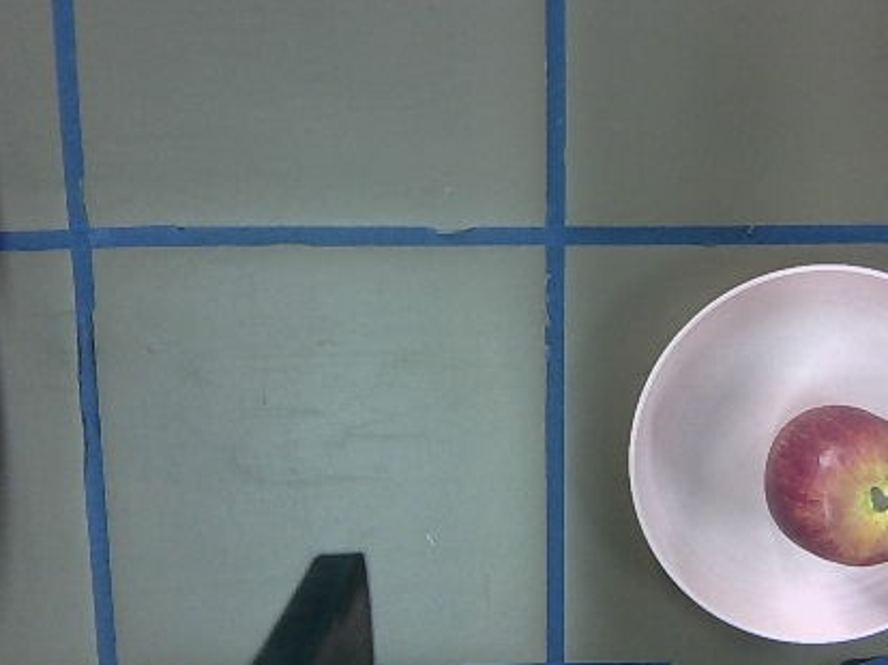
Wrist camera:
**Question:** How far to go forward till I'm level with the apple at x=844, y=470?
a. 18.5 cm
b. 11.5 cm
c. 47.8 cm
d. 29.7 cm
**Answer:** d. 29.7 cm

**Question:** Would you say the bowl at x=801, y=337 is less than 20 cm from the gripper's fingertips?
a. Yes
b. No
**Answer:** b. No

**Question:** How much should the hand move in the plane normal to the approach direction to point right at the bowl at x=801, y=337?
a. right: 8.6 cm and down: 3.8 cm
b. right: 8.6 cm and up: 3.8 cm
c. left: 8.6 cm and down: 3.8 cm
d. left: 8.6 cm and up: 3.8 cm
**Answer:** a. right: 8.6 cm and down: 3.8 cm

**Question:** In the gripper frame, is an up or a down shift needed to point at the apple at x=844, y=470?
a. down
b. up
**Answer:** a. down

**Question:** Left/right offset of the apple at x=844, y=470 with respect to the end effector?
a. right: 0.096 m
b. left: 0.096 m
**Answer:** a. right: 0.096 m

